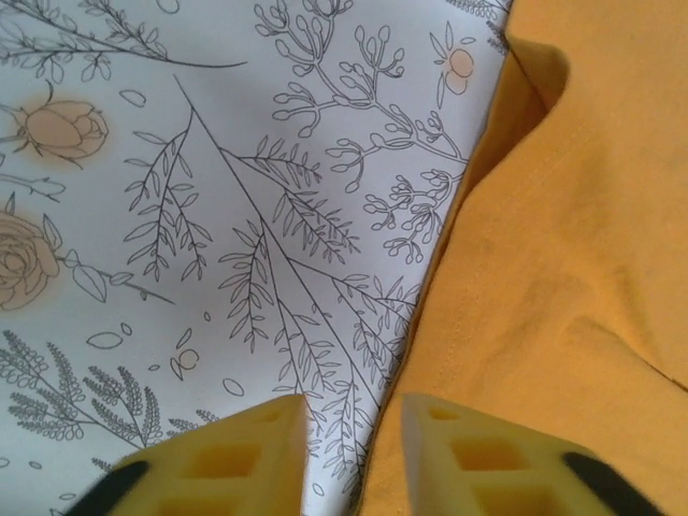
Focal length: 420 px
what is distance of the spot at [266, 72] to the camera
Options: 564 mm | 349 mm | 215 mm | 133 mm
133 mm
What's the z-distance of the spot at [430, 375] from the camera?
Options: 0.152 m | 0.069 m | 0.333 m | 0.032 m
0.152 m
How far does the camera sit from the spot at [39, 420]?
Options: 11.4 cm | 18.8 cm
11.4 cm
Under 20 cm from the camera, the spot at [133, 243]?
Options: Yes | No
Yes
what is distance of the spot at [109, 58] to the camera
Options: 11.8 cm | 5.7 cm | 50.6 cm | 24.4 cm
11.8 cm
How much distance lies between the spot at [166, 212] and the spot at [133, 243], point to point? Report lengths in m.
0.013 m.
